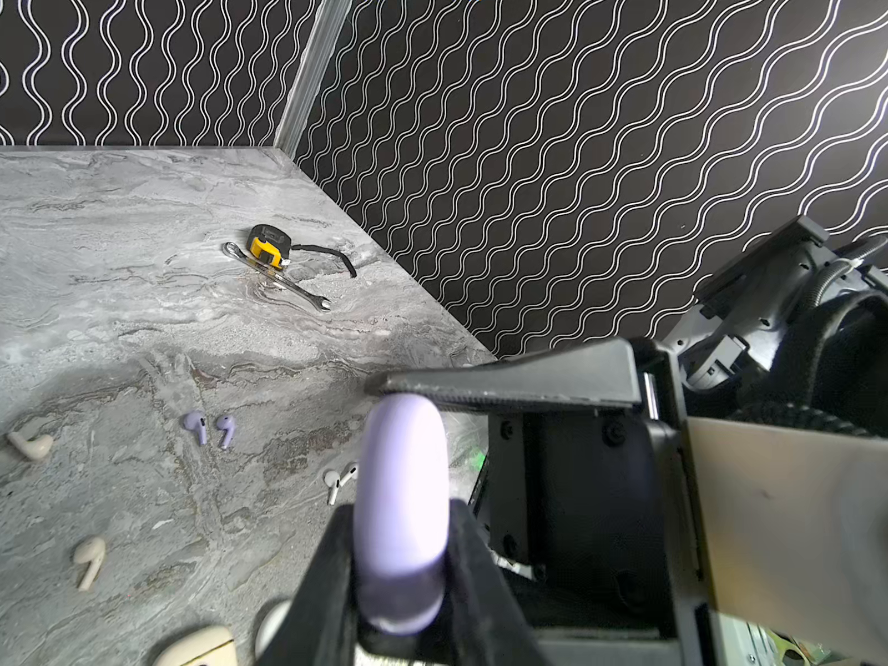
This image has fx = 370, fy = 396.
> teleop here, will the lilac case fit between the pads at 4 centimetres open? True or false?
true
> Q: distance between the earbuds near (229, 427) and the table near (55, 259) (centimeters)?
26.0 centimetres
> Depth to the table, please. I need it in centimeters.
40.8 centimetres
> In terms of depth, which comes first from the camera: the lilac case or the earbuds?
the lilac case
